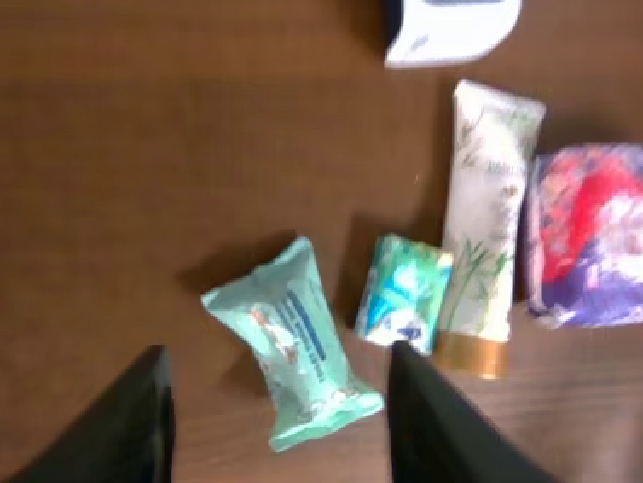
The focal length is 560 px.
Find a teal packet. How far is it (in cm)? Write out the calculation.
Position in the image: (268, 304)
Edge pixels: (255, 270), (332, 432)
Span in the image = √((332 − 255)² + (432 − 270)²) = 179 px
Actual span ≈ 11.6 cm
Distance from the camera = focal length × actual span ÷ span in the image = 560 × 11.6 ÷ 179 = 36.3 cm
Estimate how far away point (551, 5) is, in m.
0.461
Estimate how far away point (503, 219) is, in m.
0.388
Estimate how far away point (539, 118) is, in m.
0.433
